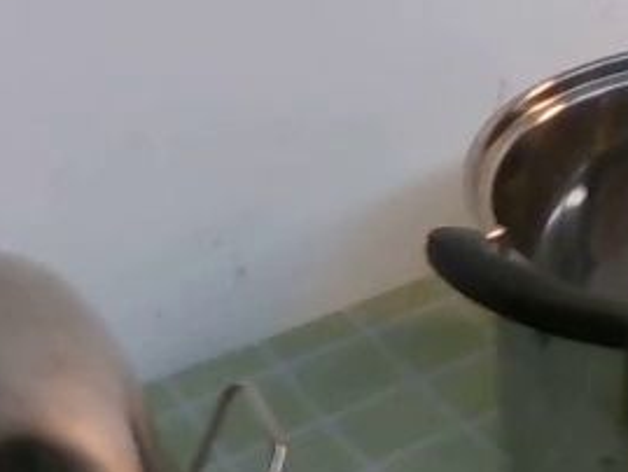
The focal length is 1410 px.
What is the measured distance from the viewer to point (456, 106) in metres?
0.693

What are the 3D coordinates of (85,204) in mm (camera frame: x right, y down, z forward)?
(-102, -14, 627)

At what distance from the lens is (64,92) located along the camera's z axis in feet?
1.954

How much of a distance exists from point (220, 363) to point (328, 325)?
0.060 meters

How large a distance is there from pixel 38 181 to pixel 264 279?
13.3 cm

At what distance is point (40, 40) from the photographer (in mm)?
579

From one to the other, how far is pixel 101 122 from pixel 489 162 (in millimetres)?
171

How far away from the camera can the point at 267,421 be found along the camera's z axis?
0.650 meters

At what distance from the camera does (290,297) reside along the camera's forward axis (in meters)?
0.704

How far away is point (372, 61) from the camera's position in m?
0.658

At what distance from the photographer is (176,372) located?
693 mm

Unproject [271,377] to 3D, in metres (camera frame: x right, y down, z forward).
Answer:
(-0.020, 0.069, 0.685)

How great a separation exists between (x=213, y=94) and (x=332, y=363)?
150 mm

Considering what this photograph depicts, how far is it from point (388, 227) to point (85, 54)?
194 millimetres

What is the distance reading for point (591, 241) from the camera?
606 millimetres

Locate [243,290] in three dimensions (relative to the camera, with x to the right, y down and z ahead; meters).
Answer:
(-0.034, 0.027, 0.690)

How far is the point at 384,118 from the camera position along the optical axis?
67.7cm

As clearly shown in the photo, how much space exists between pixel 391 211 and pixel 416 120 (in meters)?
0.050
